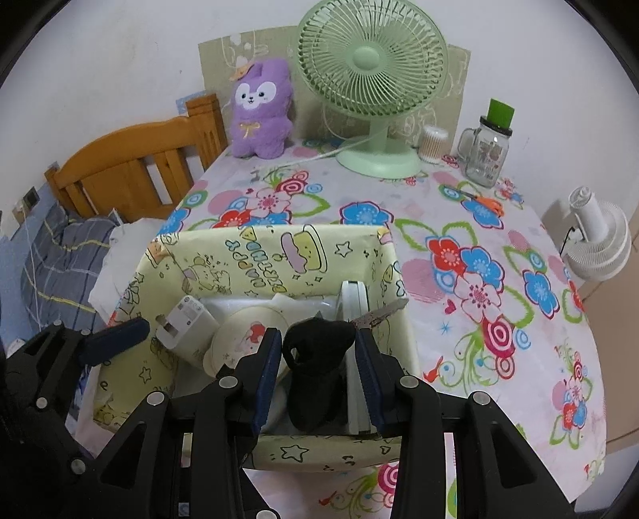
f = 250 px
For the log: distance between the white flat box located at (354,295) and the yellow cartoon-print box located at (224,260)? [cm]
11.0 cm
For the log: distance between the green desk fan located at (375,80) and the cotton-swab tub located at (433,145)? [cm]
24.2 cm
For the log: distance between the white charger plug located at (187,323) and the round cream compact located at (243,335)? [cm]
4.7 cm
